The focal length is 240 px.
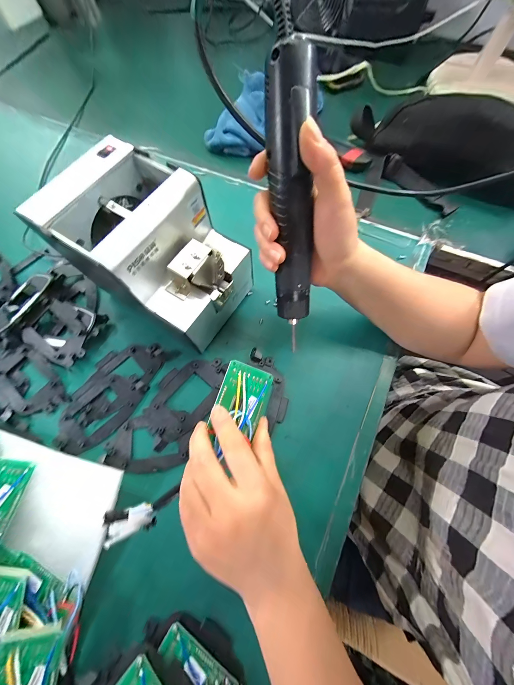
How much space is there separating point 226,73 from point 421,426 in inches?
26.11

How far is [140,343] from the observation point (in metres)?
0.328

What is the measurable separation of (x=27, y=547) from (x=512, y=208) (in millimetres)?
782

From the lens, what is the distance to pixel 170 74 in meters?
0.479

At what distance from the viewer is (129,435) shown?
0.948 ft

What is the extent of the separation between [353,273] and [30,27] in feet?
3.537

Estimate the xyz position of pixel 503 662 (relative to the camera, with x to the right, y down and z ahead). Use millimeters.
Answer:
(161, 210, 159)

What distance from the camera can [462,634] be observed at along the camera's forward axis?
7.52 inches

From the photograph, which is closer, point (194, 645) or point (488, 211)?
point (194, 645)

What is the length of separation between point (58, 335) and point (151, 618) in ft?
1.093

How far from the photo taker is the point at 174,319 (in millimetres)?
253

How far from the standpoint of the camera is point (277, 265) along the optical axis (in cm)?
21.9

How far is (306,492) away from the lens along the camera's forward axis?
27.9cm

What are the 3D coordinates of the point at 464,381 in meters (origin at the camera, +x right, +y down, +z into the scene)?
(0.357, 0.068, 0.417)

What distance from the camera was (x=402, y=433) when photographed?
0.380m

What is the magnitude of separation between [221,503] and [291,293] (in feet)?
0.588

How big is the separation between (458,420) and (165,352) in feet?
1.196

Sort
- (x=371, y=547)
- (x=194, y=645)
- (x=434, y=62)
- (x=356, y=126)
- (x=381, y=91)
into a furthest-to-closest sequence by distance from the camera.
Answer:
(x=434, y=62)
(x=381, y=91)
(x=356, y=126)
(x=371, y=547)
(x=194, y=645)

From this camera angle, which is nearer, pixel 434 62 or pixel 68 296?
pixel 68 296

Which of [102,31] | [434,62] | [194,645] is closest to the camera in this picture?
[194,645]

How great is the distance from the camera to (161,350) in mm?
323

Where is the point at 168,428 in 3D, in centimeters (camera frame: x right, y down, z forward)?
(-10.5, 10.2, 28.7)
